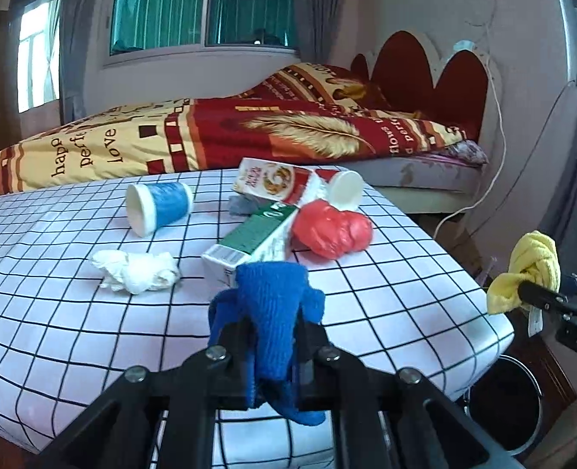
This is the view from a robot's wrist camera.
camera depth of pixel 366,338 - 0.208 metres
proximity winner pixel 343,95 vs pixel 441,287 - pixel 441,287
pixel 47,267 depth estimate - 0.236 metres
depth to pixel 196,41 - 1.548 metres
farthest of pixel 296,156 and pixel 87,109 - pixel 87,109
